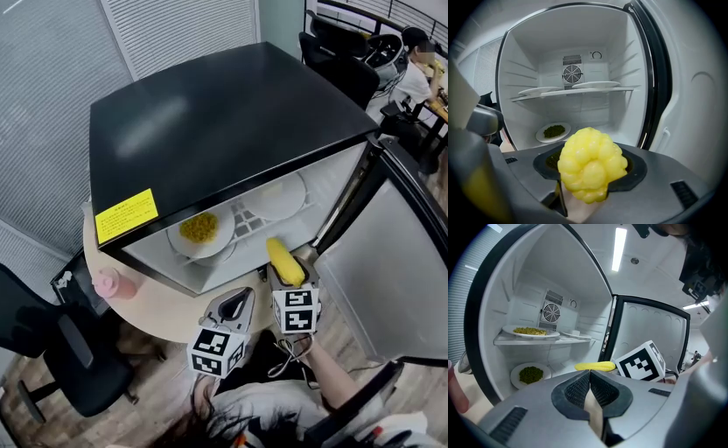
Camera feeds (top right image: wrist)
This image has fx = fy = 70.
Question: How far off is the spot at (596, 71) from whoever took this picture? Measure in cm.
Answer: 28.0

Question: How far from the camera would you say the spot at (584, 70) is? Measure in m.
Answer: 0.278

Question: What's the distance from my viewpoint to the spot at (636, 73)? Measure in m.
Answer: 0.128

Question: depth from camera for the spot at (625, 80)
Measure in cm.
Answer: 17.6

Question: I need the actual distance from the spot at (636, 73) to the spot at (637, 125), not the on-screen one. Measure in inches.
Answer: 5.2

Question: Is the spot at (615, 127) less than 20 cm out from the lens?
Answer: Nope.

